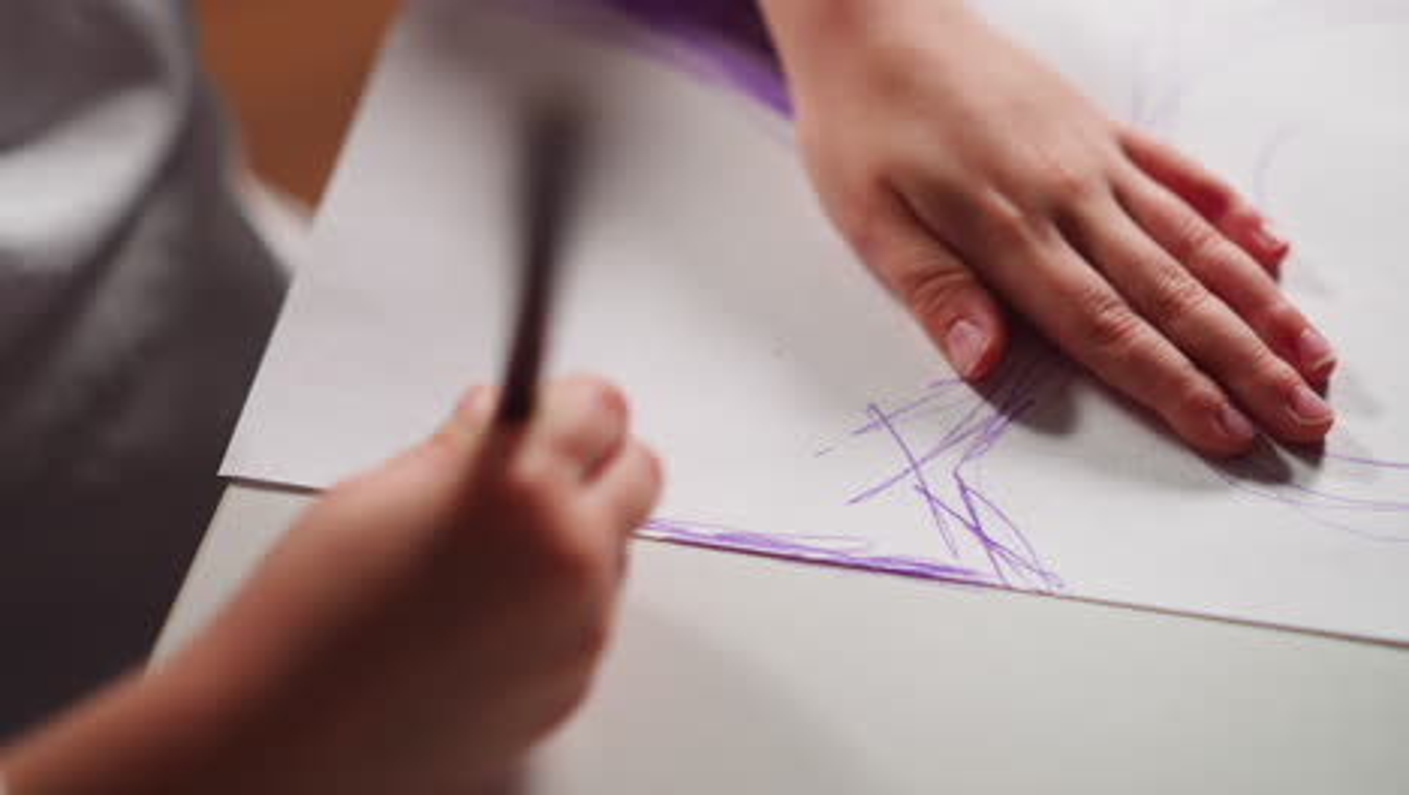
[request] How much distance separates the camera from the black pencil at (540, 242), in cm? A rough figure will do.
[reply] 42 cm
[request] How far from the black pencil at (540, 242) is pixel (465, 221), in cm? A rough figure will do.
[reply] 15 cm
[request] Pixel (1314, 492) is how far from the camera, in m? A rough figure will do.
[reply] 0.52 m
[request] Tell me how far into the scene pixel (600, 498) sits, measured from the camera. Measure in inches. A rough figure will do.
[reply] 18 in
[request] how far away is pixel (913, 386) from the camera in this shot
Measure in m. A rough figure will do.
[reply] 0.54 m
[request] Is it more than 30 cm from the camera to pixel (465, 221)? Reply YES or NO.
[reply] YES
